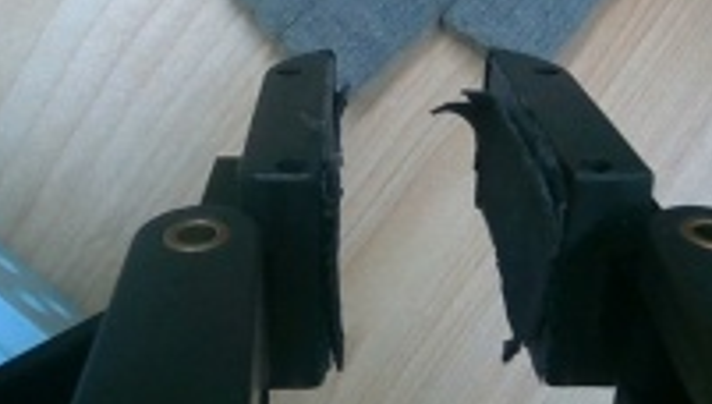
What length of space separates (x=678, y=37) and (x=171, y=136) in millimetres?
135

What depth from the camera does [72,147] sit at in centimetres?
18.9

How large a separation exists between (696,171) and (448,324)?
7.5cm

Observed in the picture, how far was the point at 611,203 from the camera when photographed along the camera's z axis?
8.3 cm

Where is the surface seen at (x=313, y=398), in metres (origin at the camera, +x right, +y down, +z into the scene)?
(-0.010, 0.045, 0.182)

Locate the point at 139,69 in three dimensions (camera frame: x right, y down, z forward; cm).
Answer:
(-5.5, -3.4, 19.4)

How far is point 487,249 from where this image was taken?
18.9cm

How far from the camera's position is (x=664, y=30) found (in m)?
0.202

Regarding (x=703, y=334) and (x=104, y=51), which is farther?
(x=104, y=51)

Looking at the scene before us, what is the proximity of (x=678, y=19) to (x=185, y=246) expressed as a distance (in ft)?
0.566

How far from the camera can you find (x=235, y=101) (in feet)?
0.634

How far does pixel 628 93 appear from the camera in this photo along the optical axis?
19.8 cm

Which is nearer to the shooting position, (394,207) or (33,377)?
(33,377)

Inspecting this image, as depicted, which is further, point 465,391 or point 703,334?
point 465,391

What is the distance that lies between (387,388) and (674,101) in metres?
0.104

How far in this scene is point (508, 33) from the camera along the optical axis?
19.7cm

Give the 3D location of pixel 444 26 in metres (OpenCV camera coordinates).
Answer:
(0.023, -0.046, 0.199)

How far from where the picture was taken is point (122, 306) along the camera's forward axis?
6.7 centimetres

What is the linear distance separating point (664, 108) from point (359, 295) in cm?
9.3

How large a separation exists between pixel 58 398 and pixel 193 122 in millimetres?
128

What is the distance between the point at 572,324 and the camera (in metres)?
0.090
